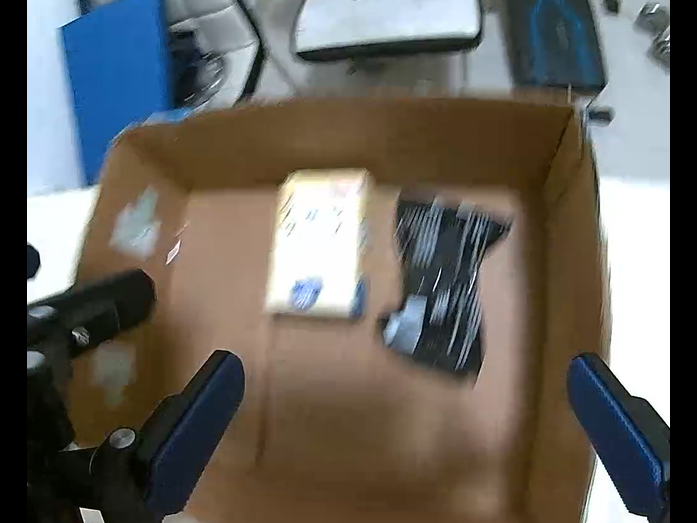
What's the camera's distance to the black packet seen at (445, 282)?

20.7 cm

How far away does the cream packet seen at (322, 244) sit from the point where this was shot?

21.7 cm

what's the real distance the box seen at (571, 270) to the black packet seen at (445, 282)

6.9 cm

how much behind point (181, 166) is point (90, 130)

39.9 cm

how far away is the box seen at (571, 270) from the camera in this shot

16.4 cm

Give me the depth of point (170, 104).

71.2 cm

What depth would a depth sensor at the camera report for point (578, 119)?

14.5 cm

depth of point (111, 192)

24.9 cm

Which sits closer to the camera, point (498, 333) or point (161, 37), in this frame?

Point (498, 333)

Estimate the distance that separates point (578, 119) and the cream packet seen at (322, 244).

14.8 cm

